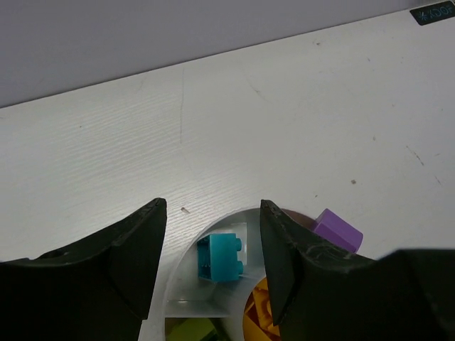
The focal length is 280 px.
**Would denying that the purple brick at <336, 229> is to the right of the binned cyan brick at <221, 258> be a mistake?
(A) yes
(B) no**
A

**Is the purple brick at <336, 229>'s center x pixel coordinate less than the binned cyan brick at <221, 258>'s?
(A) yes
(B) no**
B

